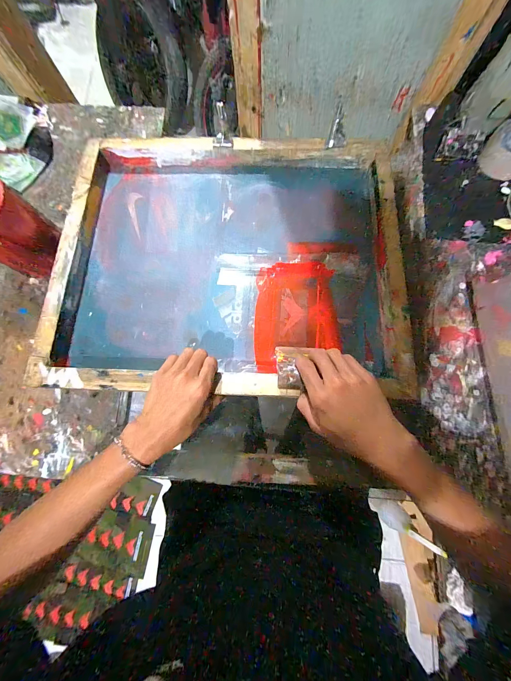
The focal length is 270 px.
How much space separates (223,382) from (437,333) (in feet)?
1.198

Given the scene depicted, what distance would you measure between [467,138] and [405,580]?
128.5 centimetres

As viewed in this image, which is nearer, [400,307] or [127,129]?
[400,307]

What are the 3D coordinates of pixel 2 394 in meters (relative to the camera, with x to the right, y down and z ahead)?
(-0.446, 0.095, 0.482)

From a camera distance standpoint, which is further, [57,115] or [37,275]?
[57,115]

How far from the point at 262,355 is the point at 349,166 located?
39.7 centimetres

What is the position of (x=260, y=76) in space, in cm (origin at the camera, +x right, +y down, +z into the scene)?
(1.0, -50.4, 52.1)

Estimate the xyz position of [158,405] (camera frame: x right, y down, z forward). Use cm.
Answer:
(-11.5, 7.8, 32.5)

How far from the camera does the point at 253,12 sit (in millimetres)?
436

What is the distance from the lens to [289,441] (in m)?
0.450

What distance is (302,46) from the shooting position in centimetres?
47.2

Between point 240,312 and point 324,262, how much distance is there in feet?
0.533

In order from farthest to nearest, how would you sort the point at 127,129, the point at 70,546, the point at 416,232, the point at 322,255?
1. the point at 127,129
2. the point at 416,232
3. the point at 322,255
4. the point at 70,546

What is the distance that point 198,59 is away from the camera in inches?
20.60

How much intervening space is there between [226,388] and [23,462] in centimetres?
37.6

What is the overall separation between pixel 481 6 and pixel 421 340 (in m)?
0.513

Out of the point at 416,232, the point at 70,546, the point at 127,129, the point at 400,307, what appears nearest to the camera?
the point at 70,546

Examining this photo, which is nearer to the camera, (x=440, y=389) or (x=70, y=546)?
(x=70, y=546)

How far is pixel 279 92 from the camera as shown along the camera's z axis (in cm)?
54.3

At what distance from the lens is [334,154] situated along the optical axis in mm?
507

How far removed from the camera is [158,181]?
53.1 centimetres

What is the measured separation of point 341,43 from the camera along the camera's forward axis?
0.469m

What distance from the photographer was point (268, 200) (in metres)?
0.512
